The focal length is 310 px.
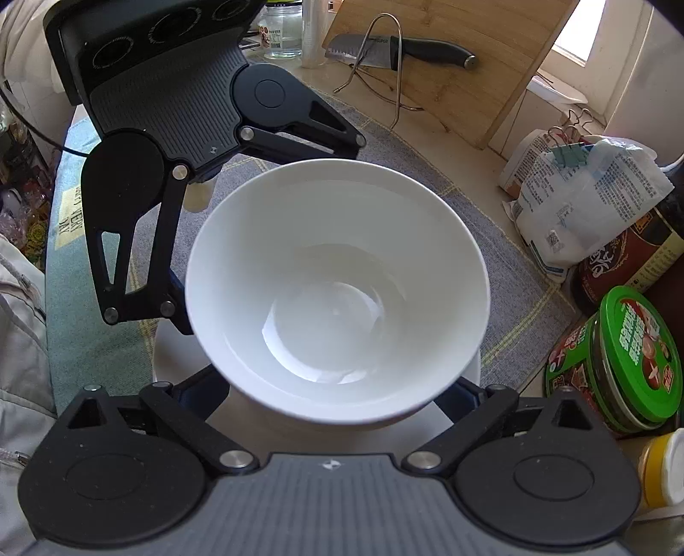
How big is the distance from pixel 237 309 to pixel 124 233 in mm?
67

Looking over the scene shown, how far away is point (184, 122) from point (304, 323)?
0.357 feet

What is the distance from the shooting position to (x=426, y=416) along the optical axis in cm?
16.5

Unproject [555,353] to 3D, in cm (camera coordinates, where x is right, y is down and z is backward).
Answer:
(16.5, 4.4, -19.0)

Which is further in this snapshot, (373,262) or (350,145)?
(350,145)

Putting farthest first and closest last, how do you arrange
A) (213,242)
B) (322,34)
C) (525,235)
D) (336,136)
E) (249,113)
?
(322,34) → (525,235) → (336,136) → (249,113) → (213,242)

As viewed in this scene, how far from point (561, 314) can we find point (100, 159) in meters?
0.333

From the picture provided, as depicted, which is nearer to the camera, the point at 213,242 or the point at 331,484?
the point at 331,484

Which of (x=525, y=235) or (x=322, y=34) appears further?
(x=322, y=34)

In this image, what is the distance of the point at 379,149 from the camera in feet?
1.066

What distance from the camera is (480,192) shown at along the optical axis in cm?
29.8

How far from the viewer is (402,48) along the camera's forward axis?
27.3 centimetres

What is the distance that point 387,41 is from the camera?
294mm

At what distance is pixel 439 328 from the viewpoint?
0.343 ft

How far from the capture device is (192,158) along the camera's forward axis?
0.411 feet

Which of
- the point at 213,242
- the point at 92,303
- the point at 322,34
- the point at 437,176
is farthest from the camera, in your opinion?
the point at 322,34

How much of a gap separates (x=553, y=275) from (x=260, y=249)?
0.248 m

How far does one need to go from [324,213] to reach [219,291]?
5.4 cm

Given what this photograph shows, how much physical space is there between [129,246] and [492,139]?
0.419m

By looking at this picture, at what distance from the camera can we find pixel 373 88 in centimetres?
42.0

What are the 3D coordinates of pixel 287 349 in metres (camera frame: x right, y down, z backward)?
(-0.018, 0.022, -0.126)

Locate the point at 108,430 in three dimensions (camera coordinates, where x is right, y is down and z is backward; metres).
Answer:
(-0.052, 0.032, -0.056)

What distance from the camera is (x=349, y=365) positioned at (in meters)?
0.121
